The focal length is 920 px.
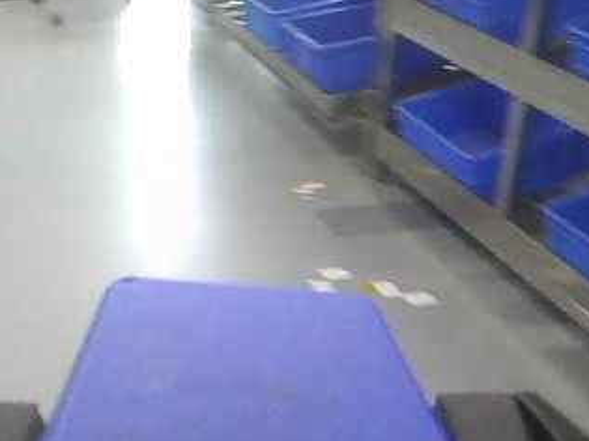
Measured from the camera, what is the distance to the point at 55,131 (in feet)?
9.860

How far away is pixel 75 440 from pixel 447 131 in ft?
8.440

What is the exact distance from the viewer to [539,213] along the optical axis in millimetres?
2168

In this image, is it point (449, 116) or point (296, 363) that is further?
point (449, 116)

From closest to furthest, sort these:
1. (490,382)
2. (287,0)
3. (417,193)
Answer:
1. (490,382)
2. (417,193)
3. (287,0)

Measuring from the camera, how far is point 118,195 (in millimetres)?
2608

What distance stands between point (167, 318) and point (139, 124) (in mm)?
3071

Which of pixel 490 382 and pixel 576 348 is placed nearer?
pixel 490 382

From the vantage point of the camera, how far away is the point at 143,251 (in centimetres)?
233.0

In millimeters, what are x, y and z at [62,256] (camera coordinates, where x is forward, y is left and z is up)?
(2275, 577, -91)

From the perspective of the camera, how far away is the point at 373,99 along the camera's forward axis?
8.933ft

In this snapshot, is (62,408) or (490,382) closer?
(62,408)

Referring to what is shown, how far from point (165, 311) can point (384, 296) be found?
6.860ft

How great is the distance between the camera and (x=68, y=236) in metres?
2.375

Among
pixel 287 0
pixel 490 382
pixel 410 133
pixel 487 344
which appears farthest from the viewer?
pixel 287 0

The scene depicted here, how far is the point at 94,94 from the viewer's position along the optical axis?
3360 mm

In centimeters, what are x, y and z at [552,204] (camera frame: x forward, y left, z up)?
(200.1, -54.3, 3.4)

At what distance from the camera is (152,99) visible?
333.3cm

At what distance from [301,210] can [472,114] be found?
54.5 centimetres

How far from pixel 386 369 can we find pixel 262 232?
2.354 metres

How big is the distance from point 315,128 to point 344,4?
0.432 m

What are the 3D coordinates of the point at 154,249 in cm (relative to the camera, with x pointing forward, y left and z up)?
(234.3, 35.8, -7.4)

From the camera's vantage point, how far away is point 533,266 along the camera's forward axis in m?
2.070
